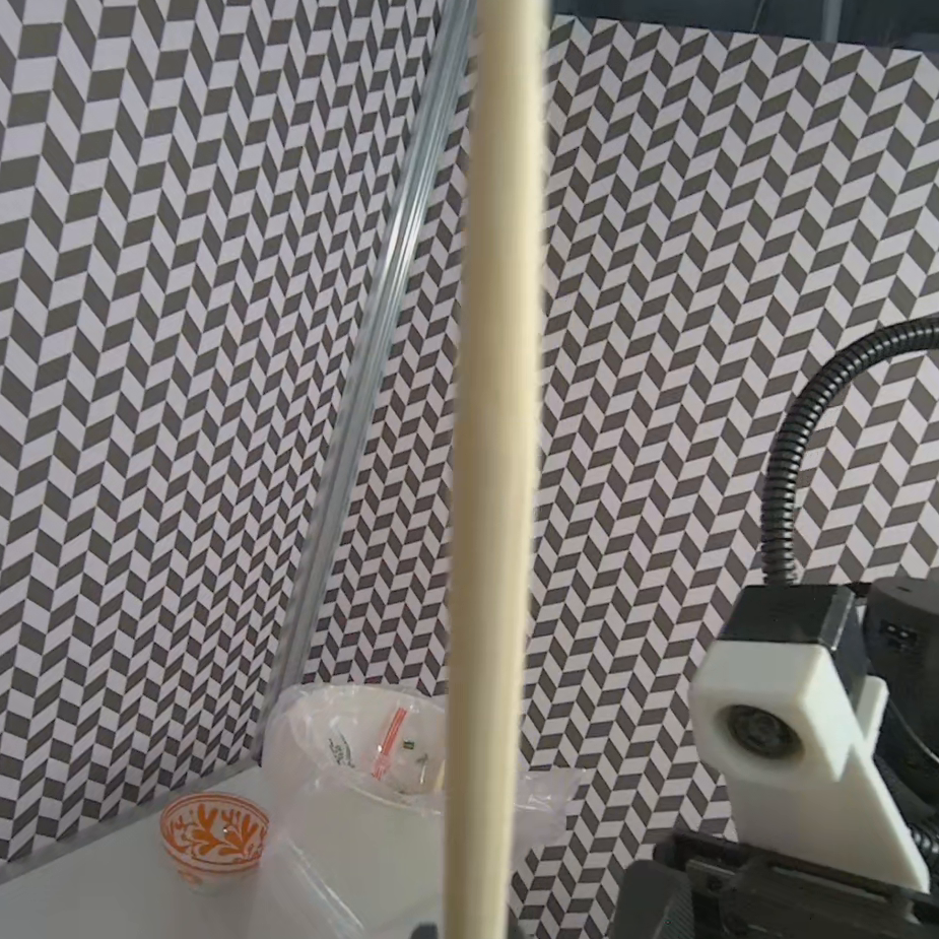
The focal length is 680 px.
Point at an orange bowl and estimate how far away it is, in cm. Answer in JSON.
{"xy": [212, 822], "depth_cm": 67.8}
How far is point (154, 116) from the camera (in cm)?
52.1
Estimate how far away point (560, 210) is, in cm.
74.3
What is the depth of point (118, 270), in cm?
53.6
